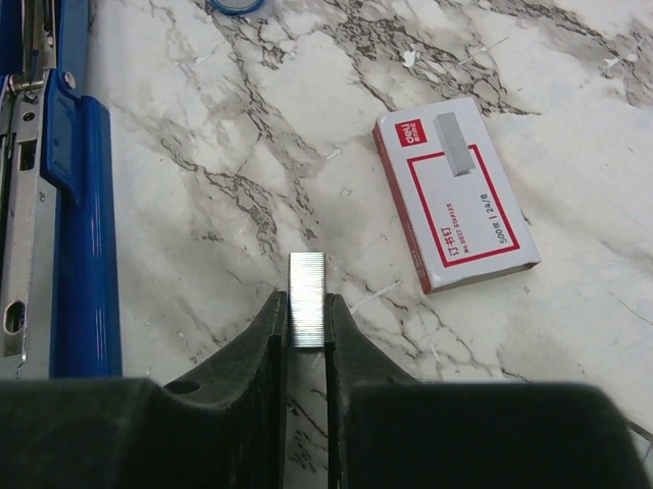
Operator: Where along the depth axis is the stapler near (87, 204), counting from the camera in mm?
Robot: about 158 mm
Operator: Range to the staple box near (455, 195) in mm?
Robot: about 156 mm
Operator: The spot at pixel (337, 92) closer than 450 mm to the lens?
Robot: yes
